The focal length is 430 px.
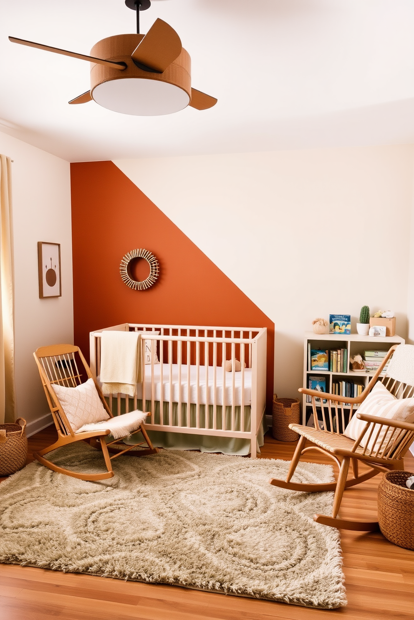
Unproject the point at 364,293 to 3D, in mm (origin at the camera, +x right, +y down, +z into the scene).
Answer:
(1378, -145, 3812)

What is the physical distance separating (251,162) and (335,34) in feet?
6.51

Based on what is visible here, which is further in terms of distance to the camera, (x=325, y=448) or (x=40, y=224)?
(x=40, y=224)

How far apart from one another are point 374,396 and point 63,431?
2.10 m

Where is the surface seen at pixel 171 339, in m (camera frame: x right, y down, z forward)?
(-0.27, 0.23, 3.31)

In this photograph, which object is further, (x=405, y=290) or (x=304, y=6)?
(x=405, y=290)

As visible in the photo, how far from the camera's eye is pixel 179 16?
1.85m

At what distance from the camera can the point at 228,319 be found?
4.09 metres

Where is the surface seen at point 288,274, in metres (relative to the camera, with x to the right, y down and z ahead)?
(0.74, -0.32, 3.94)

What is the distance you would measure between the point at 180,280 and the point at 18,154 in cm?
173

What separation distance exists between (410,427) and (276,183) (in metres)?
2.51

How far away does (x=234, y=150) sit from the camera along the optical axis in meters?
3.86

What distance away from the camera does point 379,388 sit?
269cm

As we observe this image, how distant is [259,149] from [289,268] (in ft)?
3.56

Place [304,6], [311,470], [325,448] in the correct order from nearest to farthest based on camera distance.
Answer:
[304,6] < [325,448] < [311,470]

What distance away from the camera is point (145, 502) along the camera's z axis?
2.50 meters

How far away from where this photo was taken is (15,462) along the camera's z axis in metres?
2.89

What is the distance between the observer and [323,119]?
3.02 m

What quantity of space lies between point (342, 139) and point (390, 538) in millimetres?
2848

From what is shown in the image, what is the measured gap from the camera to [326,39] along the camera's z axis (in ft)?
6.57

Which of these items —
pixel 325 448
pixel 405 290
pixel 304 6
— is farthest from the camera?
pixel 405 290

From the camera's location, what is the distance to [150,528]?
222 centimetres

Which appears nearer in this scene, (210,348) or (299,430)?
(299,430)
